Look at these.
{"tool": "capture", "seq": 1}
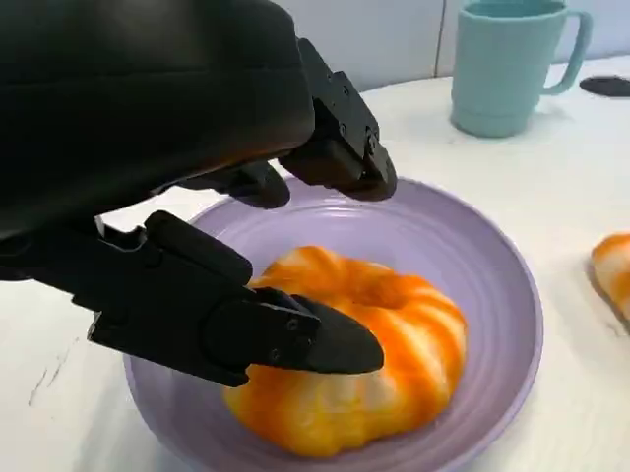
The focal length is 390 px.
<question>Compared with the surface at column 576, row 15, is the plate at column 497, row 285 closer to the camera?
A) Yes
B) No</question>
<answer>A) Yes</answer>
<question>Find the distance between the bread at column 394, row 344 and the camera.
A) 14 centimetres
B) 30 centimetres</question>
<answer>A) 14 centimetres</answer>
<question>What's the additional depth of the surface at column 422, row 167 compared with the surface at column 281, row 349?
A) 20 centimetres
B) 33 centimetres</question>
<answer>A) 20 centimetres</answer>
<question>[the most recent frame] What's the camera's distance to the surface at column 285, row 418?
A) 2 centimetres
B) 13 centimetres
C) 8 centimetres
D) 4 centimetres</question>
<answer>B) 13 centimetres</answer>
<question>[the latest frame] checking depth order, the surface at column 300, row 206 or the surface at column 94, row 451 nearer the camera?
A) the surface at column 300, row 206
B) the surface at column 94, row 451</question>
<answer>B) the surface at column 94, row 451</answer>
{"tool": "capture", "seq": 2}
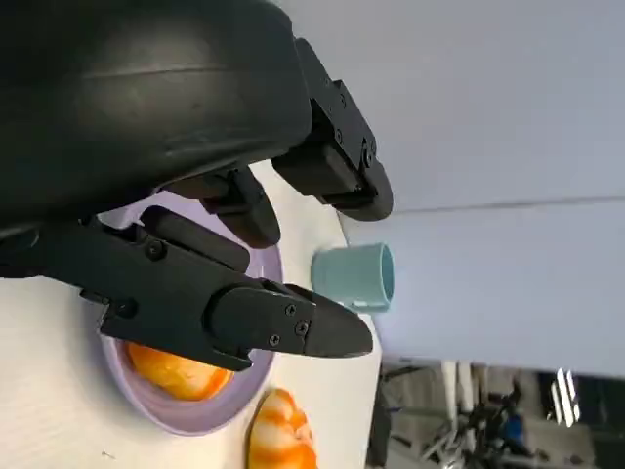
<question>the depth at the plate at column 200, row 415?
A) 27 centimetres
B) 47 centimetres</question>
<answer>A) 27 centimetres</answer>
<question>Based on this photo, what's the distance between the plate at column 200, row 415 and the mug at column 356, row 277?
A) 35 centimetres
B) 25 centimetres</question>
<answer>B) 25 centimetres</answer>
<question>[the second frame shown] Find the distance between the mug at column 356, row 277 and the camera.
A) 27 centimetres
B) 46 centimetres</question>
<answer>B) 46 centimetres</answer>
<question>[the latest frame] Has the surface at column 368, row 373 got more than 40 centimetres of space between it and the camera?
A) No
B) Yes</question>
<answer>B) Yes</answer>
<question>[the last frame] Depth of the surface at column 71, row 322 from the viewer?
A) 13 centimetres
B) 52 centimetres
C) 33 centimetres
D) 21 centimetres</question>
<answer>D) 21 centimetres</answer>
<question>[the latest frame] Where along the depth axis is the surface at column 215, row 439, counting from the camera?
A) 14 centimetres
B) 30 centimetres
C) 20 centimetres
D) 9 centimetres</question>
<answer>B) 30 centimetres</answer>
